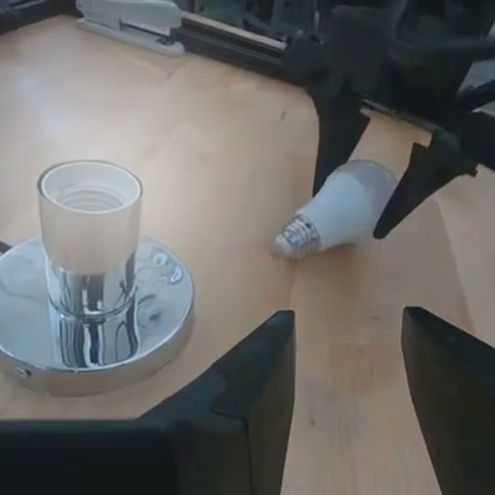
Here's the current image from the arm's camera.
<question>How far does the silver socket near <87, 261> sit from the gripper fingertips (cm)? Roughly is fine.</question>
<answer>roughly 13 cm</answer>
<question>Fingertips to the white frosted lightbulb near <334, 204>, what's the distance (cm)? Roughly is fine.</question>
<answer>roughly 19 cm</answer>
